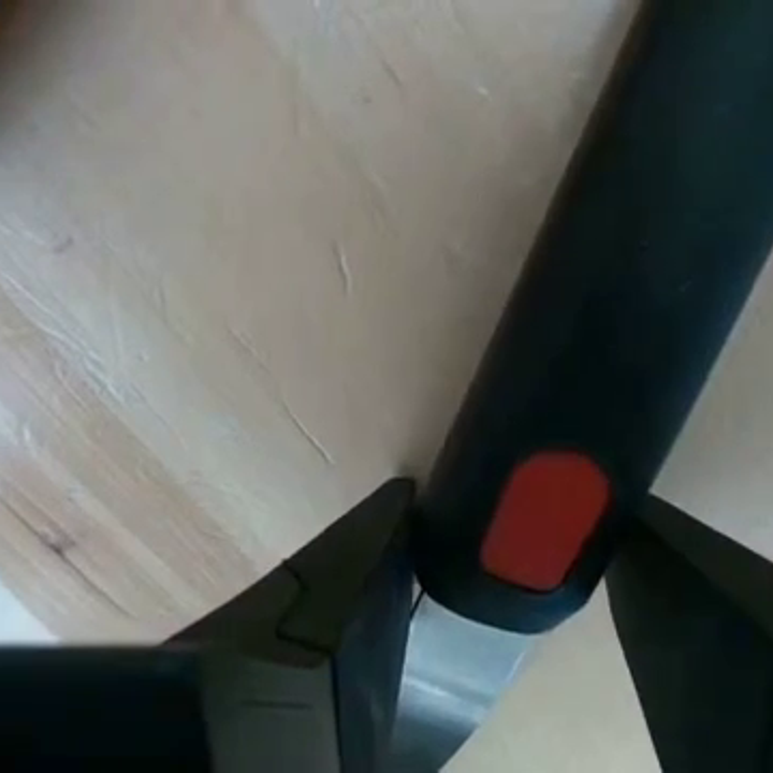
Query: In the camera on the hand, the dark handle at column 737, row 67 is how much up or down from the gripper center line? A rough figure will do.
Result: Up 61 millimeters
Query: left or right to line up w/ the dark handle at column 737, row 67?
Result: Right
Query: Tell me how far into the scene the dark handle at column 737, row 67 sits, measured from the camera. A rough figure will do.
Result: 71 millimeters
